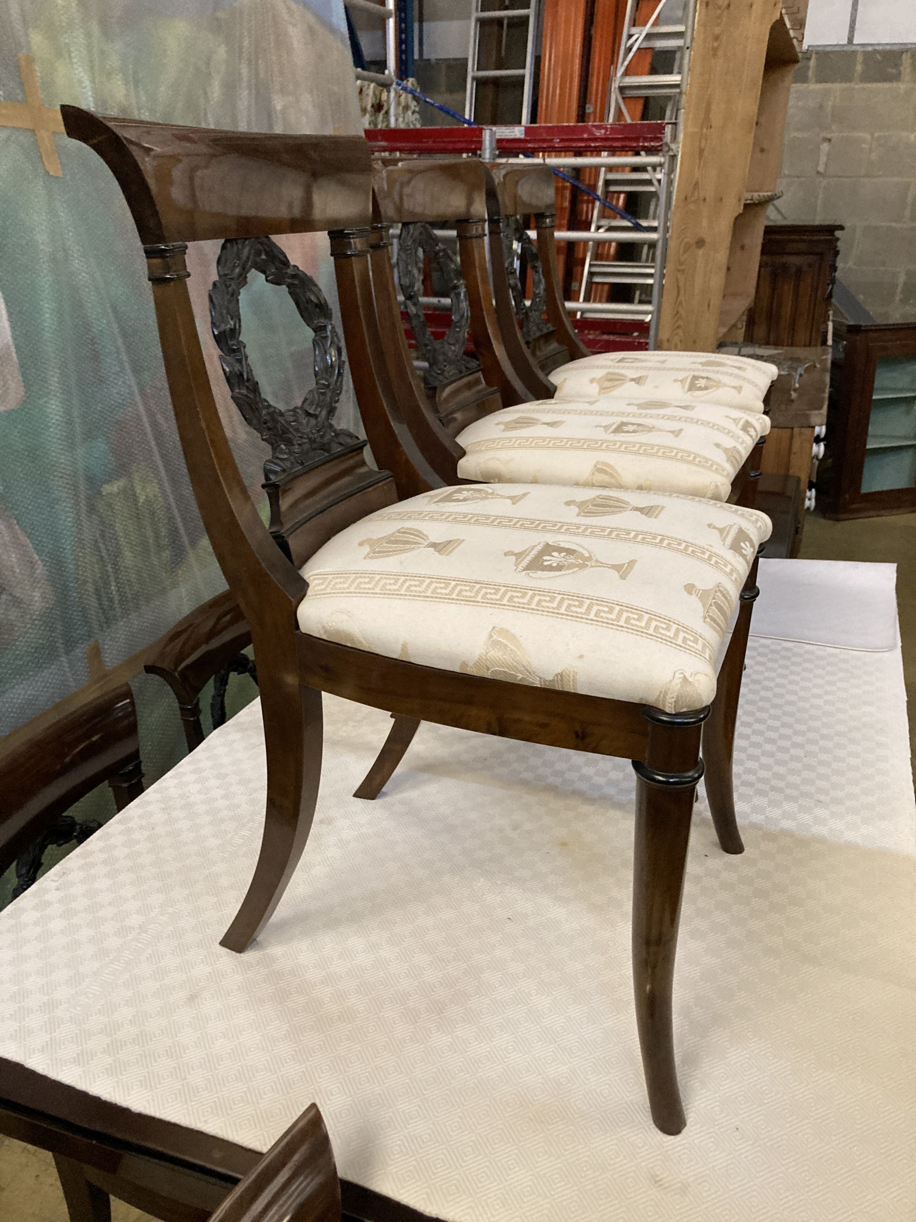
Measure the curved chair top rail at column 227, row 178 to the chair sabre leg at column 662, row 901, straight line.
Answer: 733 mm.
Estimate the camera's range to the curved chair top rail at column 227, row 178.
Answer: 1114 mm.
